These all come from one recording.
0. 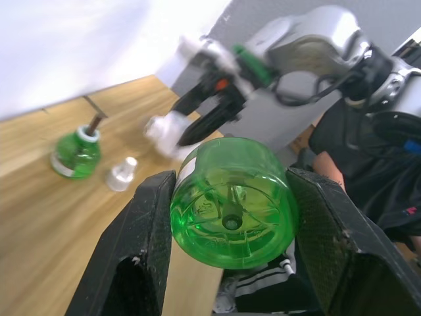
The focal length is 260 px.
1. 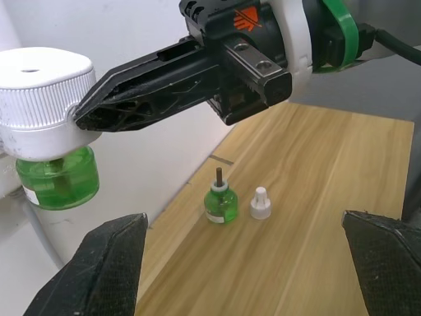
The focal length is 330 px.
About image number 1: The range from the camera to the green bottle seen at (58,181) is 18.2 centimeters.
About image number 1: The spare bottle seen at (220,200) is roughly 3.8 centimeters across.
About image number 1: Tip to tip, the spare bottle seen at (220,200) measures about 7.1 centimeters.
